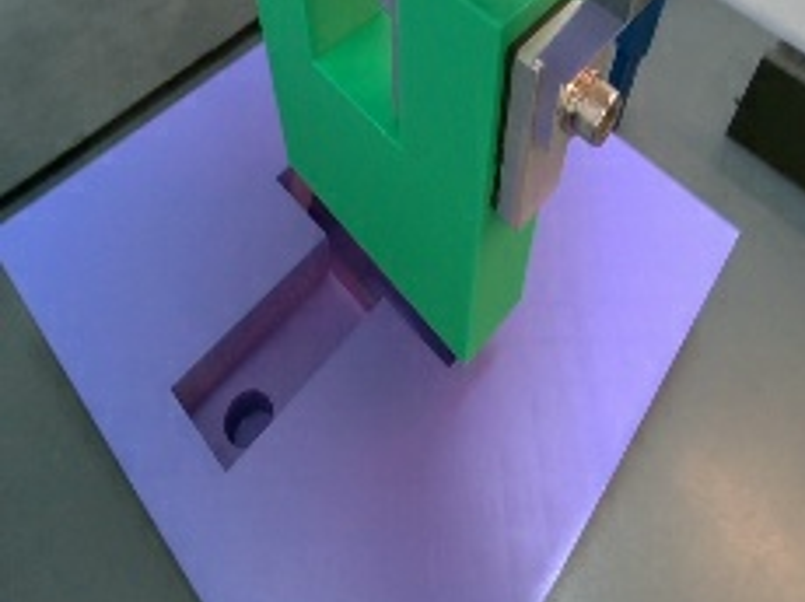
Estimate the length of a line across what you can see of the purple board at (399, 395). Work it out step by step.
Actual span ~ 24.3 cm
Opposite edges: (36, 204), (597, 499)
Span in pixels = sqrt((597 - 36)**2 + (499 - 204)**2) = 634 px
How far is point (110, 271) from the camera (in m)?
0.22
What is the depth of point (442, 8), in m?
0.12
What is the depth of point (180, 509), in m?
0.18
